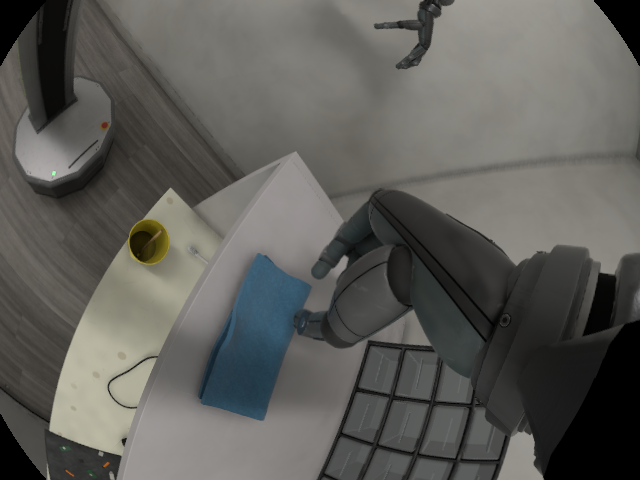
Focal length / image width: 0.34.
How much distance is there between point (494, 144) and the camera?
0.70m

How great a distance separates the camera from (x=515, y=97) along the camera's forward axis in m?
0.49

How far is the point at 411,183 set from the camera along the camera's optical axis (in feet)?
3.42

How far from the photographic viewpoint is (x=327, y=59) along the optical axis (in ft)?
2.28

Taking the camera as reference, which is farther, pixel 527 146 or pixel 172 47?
pixel 172 47

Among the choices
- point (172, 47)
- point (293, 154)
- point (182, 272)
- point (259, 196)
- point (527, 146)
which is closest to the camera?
point (259, 196)

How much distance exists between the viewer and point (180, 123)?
1.09 metres

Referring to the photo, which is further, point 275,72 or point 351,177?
point 351,177

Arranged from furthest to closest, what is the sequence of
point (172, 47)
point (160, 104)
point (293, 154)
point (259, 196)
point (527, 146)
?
point (160, 104) > point (172, 47) > point (527, 146) > point (293, 154) > point (259, 196)

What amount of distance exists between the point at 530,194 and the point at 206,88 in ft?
5.56

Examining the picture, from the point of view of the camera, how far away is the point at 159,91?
93.3 cm

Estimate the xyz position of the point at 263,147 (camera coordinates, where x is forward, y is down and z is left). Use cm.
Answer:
(119.2, -54.8, 33.5)

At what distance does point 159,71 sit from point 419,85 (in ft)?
5.00

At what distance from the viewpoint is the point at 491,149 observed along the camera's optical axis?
2.370 ft

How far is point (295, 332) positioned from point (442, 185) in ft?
3.20

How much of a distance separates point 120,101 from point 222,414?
1.60m

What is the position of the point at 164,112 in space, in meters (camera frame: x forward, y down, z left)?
(0.990, -0.819, 0.999)

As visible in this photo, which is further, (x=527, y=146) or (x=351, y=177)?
(x=351, y=177)

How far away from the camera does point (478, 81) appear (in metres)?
0.53

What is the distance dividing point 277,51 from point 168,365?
1.10m

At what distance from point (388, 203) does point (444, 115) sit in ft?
3.03

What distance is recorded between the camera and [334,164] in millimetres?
1140

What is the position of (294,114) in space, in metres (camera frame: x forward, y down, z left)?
(0.963, -0.624, 0.127)
